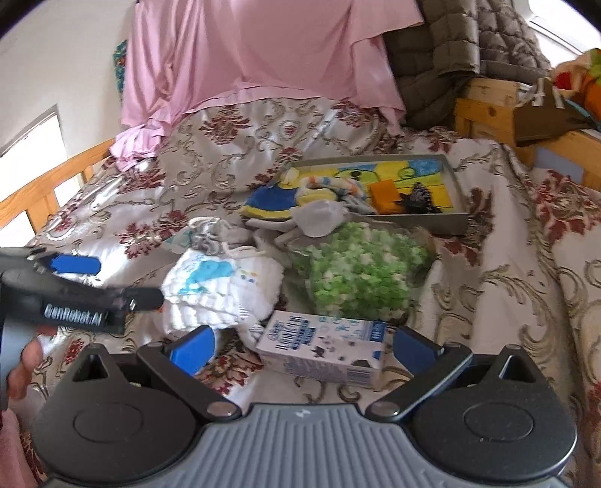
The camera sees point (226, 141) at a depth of 26.4 in.
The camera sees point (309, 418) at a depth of 2.1 in.
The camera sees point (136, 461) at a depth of 1.3 in.
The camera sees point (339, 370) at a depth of 8.6 in.
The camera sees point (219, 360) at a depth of 10.3 in.
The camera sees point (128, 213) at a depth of 18.6 in.
